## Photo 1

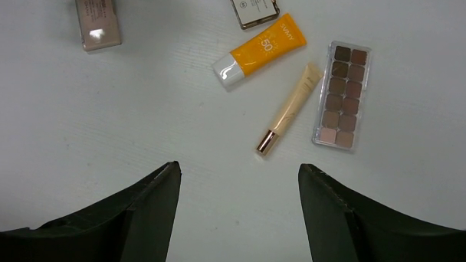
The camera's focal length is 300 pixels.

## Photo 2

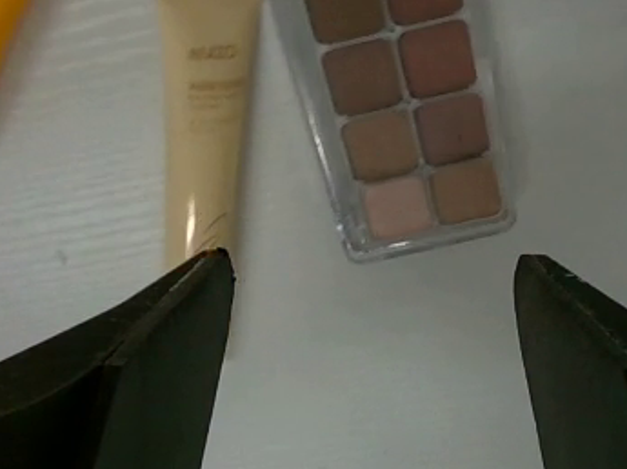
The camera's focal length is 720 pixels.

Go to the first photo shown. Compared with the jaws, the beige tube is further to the right in the image.
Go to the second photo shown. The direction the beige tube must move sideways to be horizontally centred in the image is right.
